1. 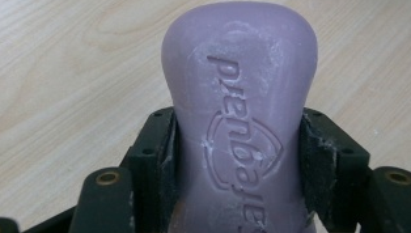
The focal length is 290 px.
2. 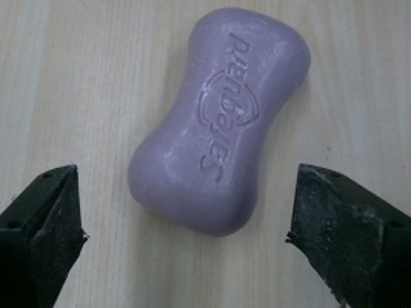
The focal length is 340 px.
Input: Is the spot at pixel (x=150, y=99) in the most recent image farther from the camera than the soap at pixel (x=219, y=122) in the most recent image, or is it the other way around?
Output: The spot at pixel (x=150, y=99) in the most recent image lies farther out.
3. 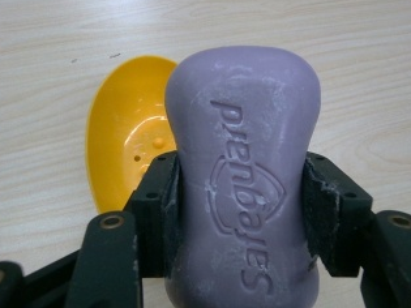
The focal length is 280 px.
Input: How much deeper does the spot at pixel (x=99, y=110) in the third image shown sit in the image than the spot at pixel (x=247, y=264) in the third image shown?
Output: Just about 3.3 inches.
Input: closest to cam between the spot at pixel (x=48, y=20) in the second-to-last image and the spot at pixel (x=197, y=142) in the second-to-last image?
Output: The spot at pixel (x=197, y=142) in the second-to-last image is closest.
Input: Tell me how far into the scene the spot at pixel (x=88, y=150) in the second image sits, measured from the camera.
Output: I'd say 6.0 inches.
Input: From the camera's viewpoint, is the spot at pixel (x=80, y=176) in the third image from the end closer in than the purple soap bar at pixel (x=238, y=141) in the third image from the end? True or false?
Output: false
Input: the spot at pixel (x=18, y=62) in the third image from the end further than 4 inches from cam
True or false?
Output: true
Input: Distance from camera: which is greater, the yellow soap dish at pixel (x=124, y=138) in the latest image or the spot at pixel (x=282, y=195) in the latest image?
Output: The yellow soap dish at pixel (x=124, y=138) in the latest image, by depth.
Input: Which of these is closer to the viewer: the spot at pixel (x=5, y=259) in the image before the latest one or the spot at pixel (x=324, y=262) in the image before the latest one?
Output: That would be the spot at pixel (x=5, y=259) in the image before the latest one.
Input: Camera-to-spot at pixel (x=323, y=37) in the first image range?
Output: 8.1 inches from the camera.
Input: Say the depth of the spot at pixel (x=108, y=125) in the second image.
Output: Roughly 6.2 inches from the viewpoint.
